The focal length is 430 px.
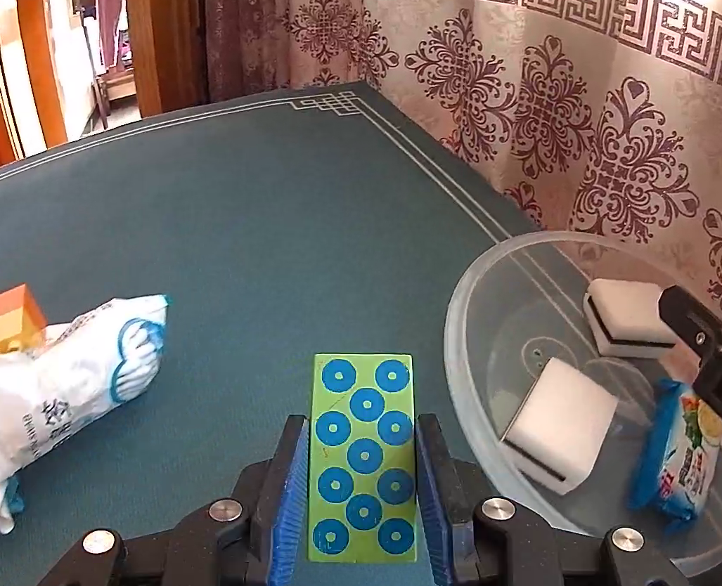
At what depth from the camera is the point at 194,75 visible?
0.746 m

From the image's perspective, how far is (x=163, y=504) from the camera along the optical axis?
165 millimetres

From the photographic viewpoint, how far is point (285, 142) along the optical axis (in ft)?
1.323

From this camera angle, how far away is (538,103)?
365 millimetres

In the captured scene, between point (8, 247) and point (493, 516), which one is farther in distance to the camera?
point (8, 247)

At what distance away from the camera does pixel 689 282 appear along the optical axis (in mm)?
255

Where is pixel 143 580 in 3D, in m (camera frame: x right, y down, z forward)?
(-0.040, 0.051, 0.059)

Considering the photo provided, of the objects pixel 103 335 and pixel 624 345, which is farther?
pixel 624 345

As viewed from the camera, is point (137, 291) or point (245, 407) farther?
point (137, 291)

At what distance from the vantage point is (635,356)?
235mm

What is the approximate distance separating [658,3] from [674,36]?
23mm

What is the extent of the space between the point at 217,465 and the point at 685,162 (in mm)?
349

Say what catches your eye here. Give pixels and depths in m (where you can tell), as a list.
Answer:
- blue table (237, 242): 0.295 m
- white printed bag (38, 402): 0.137 m
- orange block (12, 315): 0.170 m
- clear plastic bowl (467, 313)

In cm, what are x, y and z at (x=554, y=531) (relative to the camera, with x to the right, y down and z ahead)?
(3.6, 4.4, 6.6)

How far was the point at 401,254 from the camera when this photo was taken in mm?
295

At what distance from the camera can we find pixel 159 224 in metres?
0.306

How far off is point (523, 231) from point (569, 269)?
0.059 metres

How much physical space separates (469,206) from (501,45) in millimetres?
138
